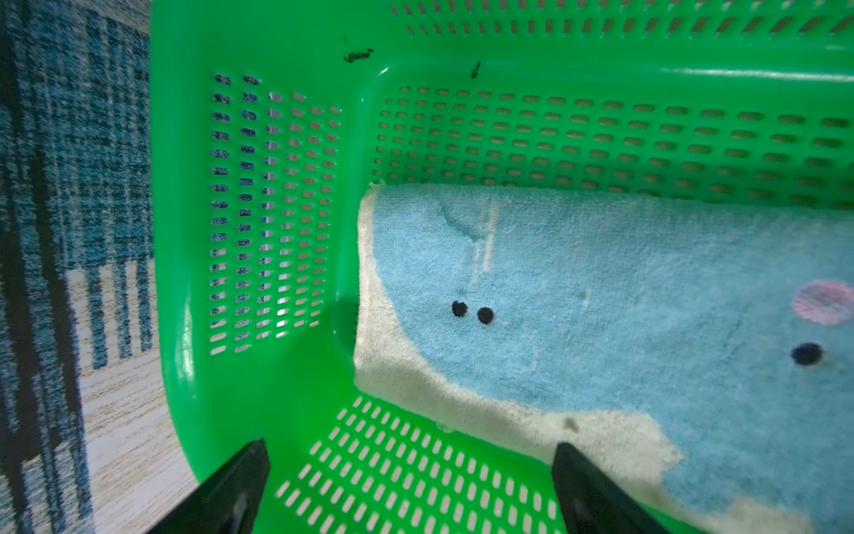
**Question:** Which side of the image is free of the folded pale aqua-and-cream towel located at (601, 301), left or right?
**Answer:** left

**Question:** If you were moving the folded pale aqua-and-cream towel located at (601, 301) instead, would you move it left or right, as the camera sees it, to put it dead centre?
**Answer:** left

